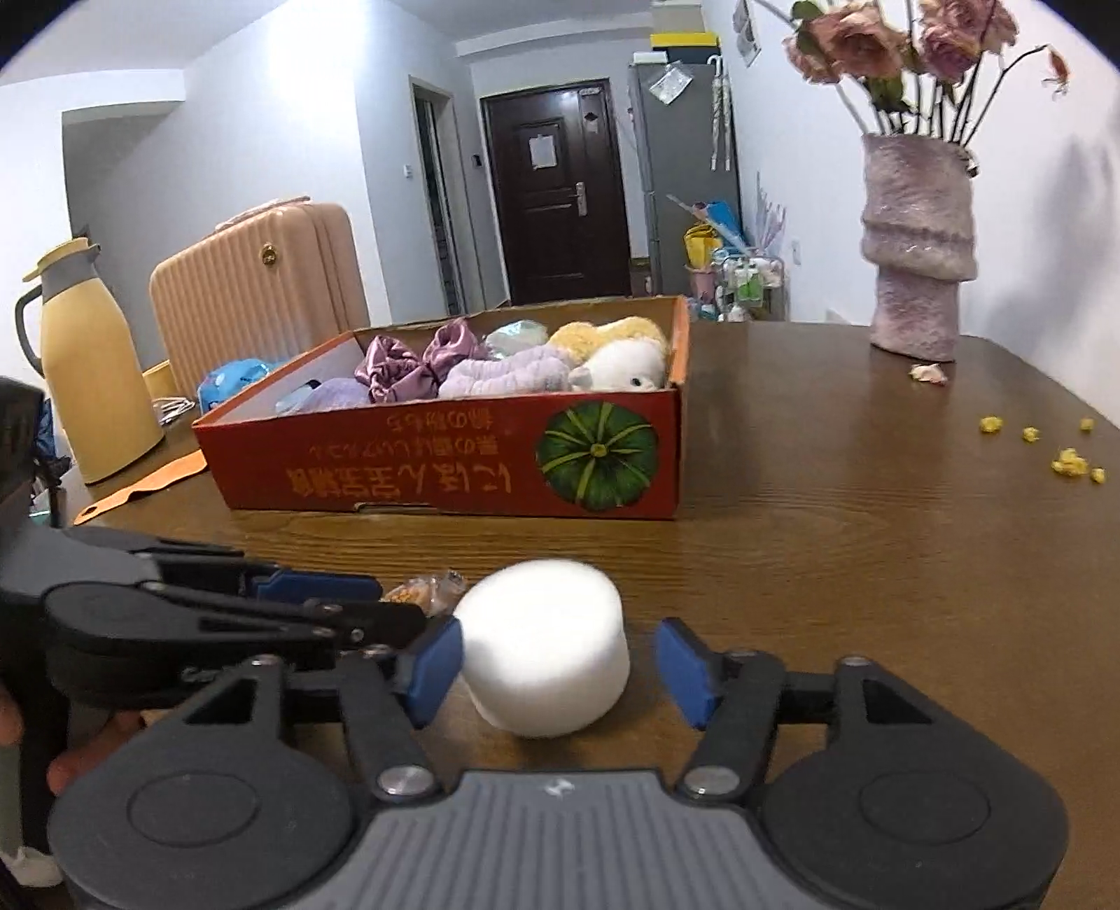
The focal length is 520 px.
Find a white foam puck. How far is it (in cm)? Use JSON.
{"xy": [542, 652], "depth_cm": 13.6}
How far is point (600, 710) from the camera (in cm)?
14.7
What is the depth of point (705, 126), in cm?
221.1
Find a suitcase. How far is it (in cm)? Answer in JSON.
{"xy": [258, 288], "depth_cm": 51.4}
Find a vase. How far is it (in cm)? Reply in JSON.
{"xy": [917, 246], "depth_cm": 36.7}
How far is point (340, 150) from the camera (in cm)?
212.8
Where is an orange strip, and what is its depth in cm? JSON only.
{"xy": [146, 484], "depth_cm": 40.2}
